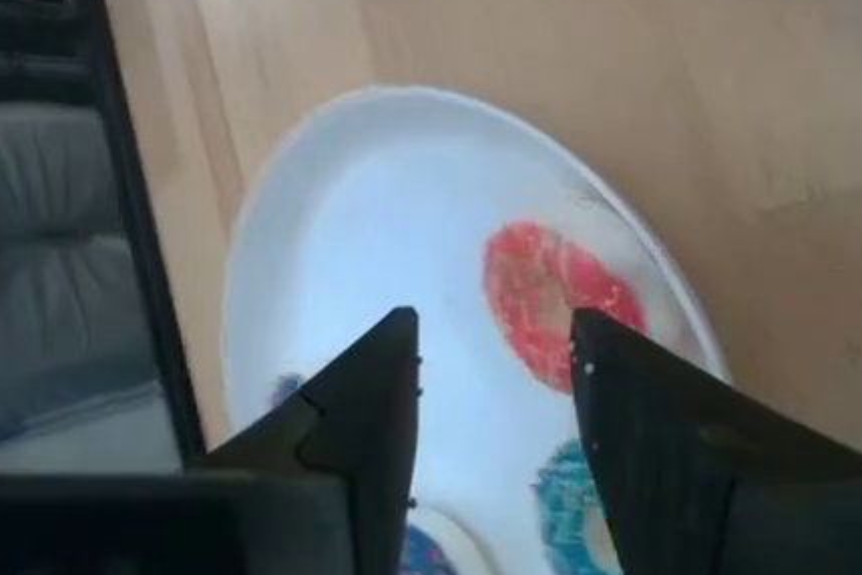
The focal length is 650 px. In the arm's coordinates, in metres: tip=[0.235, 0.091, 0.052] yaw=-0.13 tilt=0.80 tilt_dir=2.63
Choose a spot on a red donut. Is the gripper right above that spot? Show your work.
Red donut: at (545, 302)
Where the gripper would land: (644, 300)
Gap right in the picture ≈ -0.022 m
Gap up in the picture ≈ -0.003 m
Picture right, in the arm's axes = (cos(yaw), sin(yaw)) = (cos(-0.13), sin(-0.13)) = (0.992, -0.130)
Picture up, in the arm's axes = (-sin(yaw), cos(yaw)) = (0.130, 0.992)
Move = gap right · picture right + gap up · picture up = -0.022 · (0.992, -0.130) + (-0.003) · (0.130, 0.992) = (-0.022, 0.000) m
New position = tip + move = (0.235, 0.091) + (-0.022, 0.000) = (0.213, 0.091) m
Distance to move = √((-0.022)² + 0.000²) = 0.022 m
Lined up (within 0.02 m)? 0.022 ≥ 0.02, so no
